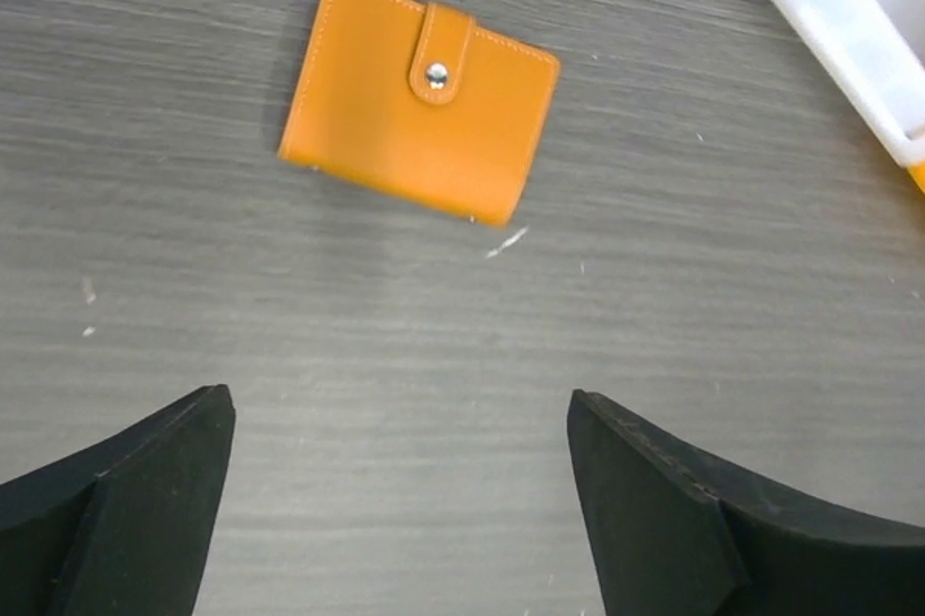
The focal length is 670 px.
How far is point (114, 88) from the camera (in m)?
0.27
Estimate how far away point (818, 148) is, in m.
0.35
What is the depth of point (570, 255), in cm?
32.7
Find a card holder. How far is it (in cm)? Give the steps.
Location: (421, 100)
Edges: (305, 64), (538, 137)
Size in the image = √((538 - 305)² + (137 - 64)²) = 244 px
True size ≈ 10.3 cm
Distance = focal length × true size / size in the image = 670 × 10.3 / 244 = 28.3 cm
